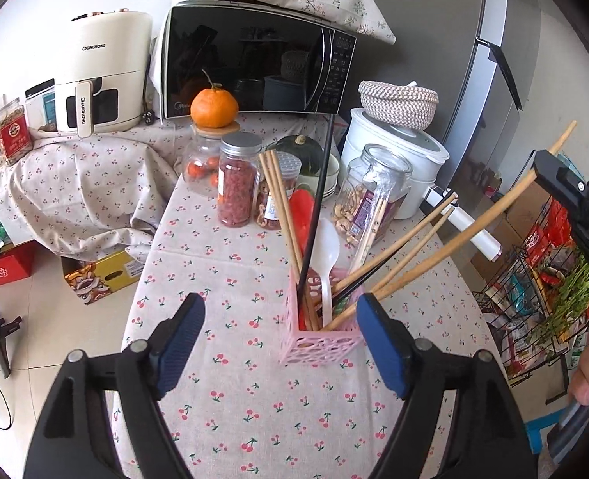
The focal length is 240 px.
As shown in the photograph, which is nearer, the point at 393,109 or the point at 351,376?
the point at 351,376

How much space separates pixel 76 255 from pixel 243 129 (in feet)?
1.736

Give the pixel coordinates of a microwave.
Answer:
(251, 55)

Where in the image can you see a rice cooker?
[385,133]

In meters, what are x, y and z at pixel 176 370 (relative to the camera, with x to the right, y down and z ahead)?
(-0.043, 0.049, 0.071)

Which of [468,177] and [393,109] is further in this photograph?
[468,177]

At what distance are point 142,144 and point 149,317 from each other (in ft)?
1.173

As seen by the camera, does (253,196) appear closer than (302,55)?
Yes

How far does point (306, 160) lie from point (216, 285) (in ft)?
0.862

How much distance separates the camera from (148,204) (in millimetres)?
466

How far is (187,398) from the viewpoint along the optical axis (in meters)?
0.193

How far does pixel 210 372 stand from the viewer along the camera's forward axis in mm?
222

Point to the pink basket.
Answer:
(321,346)

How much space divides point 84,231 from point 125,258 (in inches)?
5.31

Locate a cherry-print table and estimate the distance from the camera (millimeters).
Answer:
(251,418), 195 millimeters

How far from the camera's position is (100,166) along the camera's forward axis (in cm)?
35.1

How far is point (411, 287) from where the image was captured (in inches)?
14.76

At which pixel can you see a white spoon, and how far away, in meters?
[329, 247], 0.227 meters

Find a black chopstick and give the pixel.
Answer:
[316, 218]

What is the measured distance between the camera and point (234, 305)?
289mm

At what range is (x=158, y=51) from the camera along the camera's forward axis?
0.303 metres

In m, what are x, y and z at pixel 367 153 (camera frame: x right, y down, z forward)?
(0.110, -0.127, 0.329)

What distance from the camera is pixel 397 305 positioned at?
0.342m
